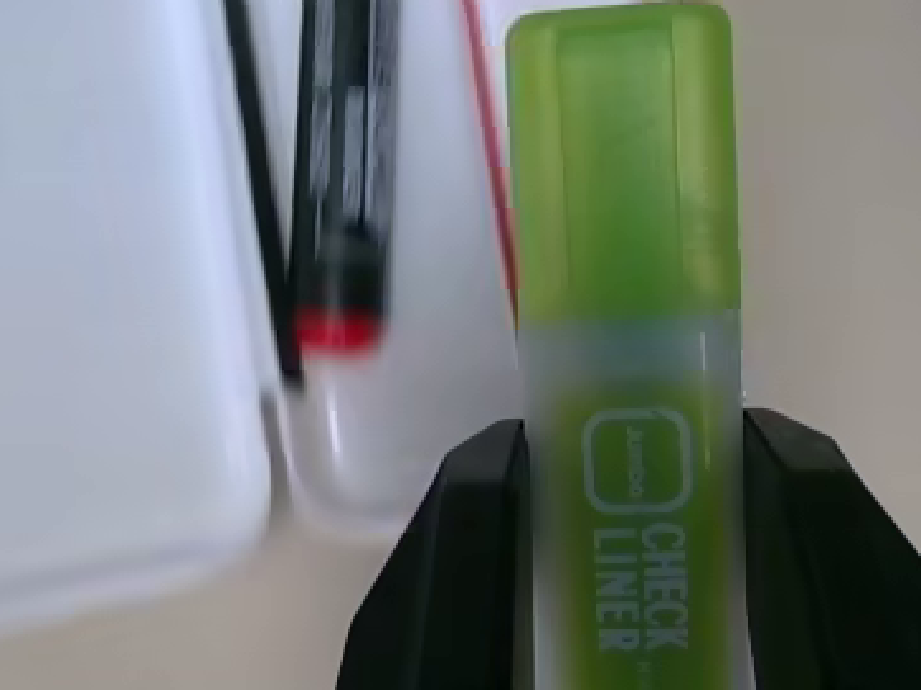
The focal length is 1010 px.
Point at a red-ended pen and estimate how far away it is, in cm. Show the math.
Pixel: (348, 11)
Endpoints: (299, 74), (393, 79)
Size in the image = √((393 - 299)² + (79 - 74)²) = 94 px
True size ≈ 1.8 cm
Depth = focal length × true size / size in the image = 1010 × 1.8 / 94 = 19.3 cm
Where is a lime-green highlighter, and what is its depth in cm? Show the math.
Pixel: (625, 209)
Endpoints: (529, 432), (742, 423)
Size in the image = √((742 - 529)² + (432 - 423)²) = 213 px
True size ≈ 2.3 cm
Depth = focal length × true size / size in the image = 1010 × 2.3 / 213 = 10.9 cm
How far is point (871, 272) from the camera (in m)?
0.185
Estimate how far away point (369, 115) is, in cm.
19.3
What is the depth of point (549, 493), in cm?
11.1
